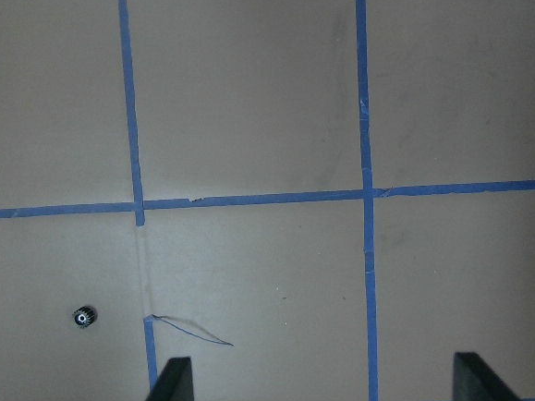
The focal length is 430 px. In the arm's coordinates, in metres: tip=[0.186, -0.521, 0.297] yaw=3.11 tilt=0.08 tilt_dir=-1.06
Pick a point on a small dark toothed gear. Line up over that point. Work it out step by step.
Small dark toothed gear: pixel (86, 315)
Going straight down, the gripper lands at: (312, 251)
Gap right in the image: about -0.250 m
Gap up in the image: about -0.068 m
Image right, in the arm's axes = (cos(yaw), sin(yaw)) = (cos(3.11), sin(3.11)) = (-1.000, 0.032)
Image up, in the arm's axes = (-sin(yaw), cos(yaw)) = (-0.032, -1.000)
Move = gap right * image right + gap up * image up = -0.250 * (-1.000, 0.032) + (-0.068) * (-0.032, -1.000) = (0.252, 0.060) m
Goal = tip + move = (0.186, -0.521) + (0.252, 0.060) = (0.438, -0.461) m
Distance to move = sqrt(0.252^2 + 0.060^2) = 0.259 m
Already lined up (within 0.02 m)? 0.259 >= 0.02, so no
